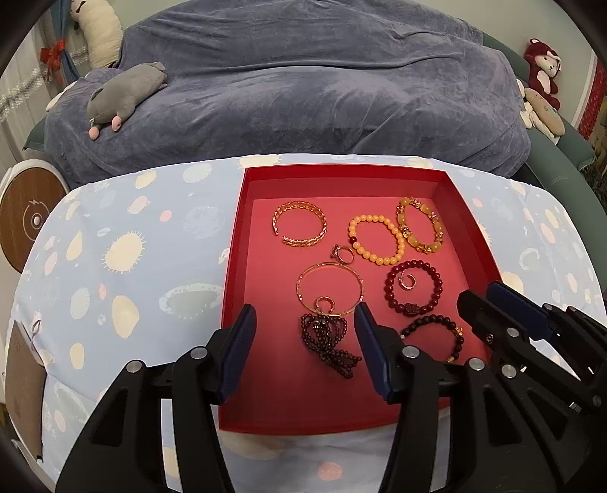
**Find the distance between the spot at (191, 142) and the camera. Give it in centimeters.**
64.7cm

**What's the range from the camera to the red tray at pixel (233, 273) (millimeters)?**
177mm

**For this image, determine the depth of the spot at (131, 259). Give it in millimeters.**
226mm

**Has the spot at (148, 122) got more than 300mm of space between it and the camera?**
Yes

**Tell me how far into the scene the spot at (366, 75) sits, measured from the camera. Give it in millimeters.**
733mm

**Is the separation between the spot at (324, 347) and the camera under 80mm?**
No

